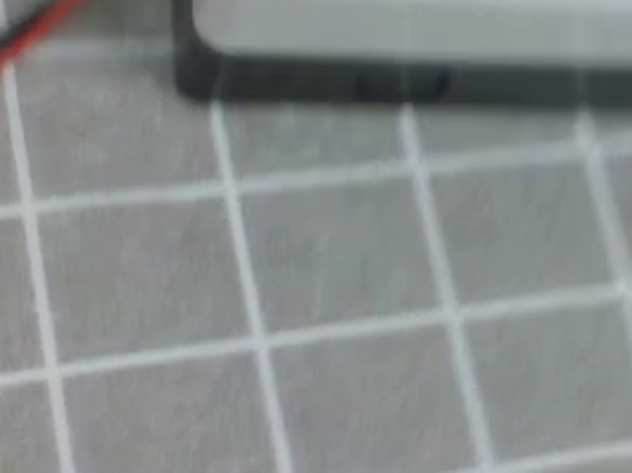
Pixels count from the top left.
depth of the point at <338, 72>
approximately 334 mm
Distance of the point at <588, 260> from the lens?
approximately 361 mm
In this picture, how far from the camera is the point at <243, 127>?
approximately 353 mm
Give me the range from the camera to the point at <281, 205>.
approximately 348 mm
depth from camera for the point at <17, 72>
approximately 344 mm
